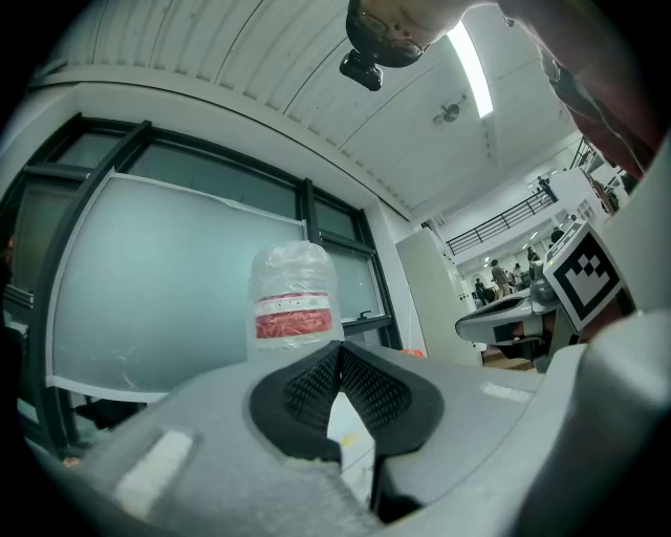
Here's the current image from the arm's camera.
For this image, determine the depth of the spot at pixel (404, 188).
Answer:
~229 cm.
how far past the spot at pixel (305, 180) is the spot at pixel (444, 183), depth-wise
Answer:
~64 cm.
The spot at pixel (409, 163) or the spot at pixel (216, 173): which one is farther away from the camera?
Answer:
The spot at pixel (409, 163).
